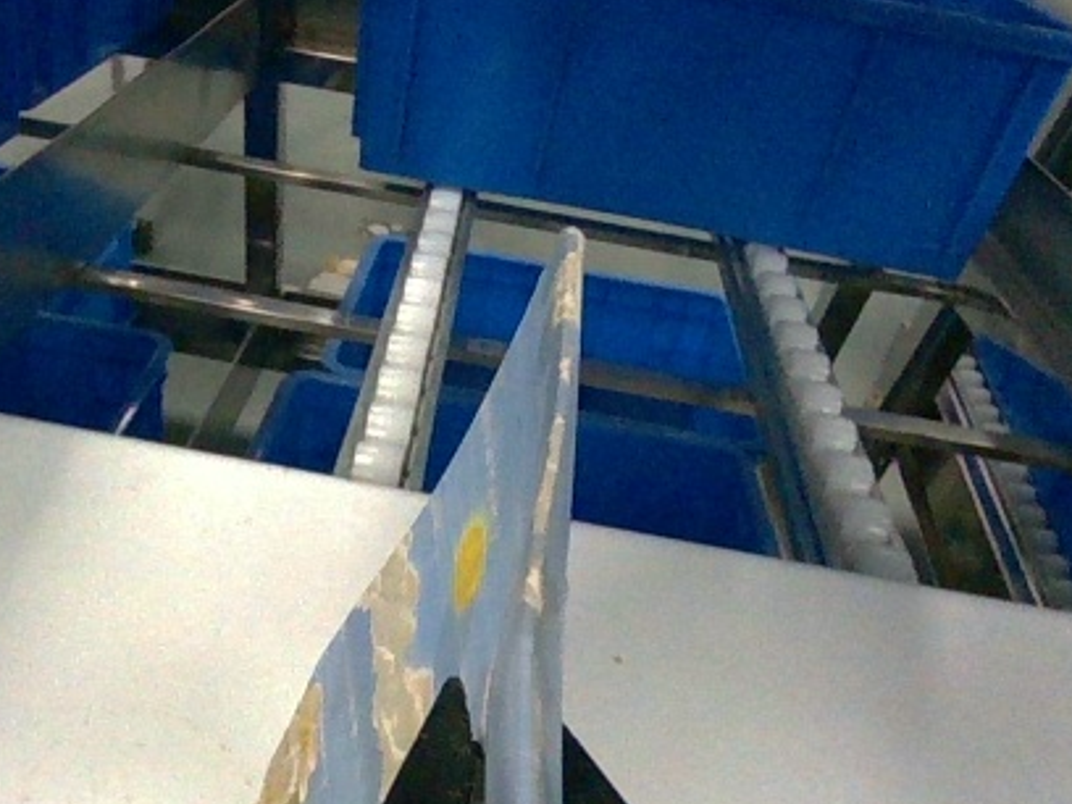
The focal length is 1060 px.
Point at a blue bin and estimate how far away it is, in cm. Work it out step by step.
Location: (899, 88)
Opposite edges: (363, 7), (1032, 133)
Span in the image = √((1032 - 363)² + (133 - 7)²) = 681 px
Physical span ≈ 43.7 cm
Distance from the camera = focal length · physical span / span in the image = 1060 · 43.7 / 681 = 68.0 cm
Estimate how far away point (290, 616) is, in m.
0.342
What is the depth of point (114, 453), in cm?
38.4
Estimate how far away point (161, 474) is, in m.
0.379
